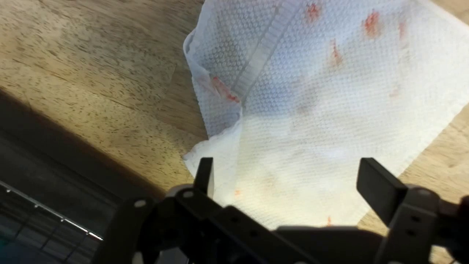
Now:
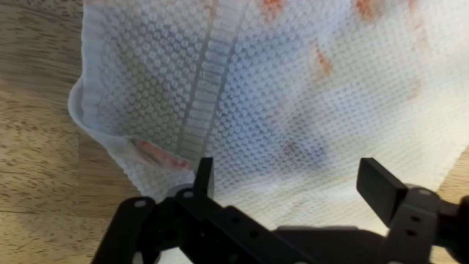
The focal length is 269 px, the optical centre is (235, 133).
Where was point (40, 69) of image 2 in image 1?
[169, 20]
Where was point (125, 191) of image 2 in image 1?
[190, 110]
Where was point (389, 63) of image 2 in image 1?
[380, 67]
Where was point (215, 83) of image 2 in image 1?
[266, 53]
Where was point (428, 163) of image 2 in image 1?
[397, 149]
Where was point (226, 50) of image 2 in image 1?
[278, 34]
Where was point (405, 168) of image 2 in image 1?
[379, 147]
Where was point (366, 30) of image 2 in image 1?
[368, 42]
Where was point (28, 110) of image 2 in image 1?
[154, 42]
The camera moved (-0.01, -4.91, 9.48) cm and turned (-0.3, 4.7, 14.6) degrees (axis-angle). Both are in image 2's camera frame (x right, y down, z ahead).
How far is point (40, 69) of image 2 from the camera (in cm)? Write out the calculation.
In image 1: (169, 20)
Lens distortion: small
Corrected for the turn = (169, 20) rotated by (0.3, -4.7, -14.6) degrees = (117, 39)
Parallax in x = 117 − 40 = 77 px
Pixels from centre = 117 − 235 = -118 px
Depth = (focal length × move right − pixels from centre × move ahead) ÷ parallax = (269 × (-0.01) − (-118) × 9.48) ÷ 77 = (-2.69 − (-1118.64)) ÷ 77 = 1115.95 ÷ 77 = 14.5 cm
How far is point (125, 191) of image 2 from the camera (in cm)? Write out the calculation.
In image 1: (190, 110)
Lens distortion: small
Corrected for the turn = (190, 110) rotated by (0.3, -4.7, -14.6) degrees = (163, 123)
Parallax in y = 123 − 191 = -68 px
Pixels from centre = 123 − 133 = -10 px
Depth = (focal length × move down − pixels from centre × move ahead) ÷ parallax = (269 × (-4.91) − (-10) × 9.48) ÷ (-68) = (-1320.79 − (-94.8)) ÷ (-68) = -1225.99 ÷ (-68) = 18.0 cm
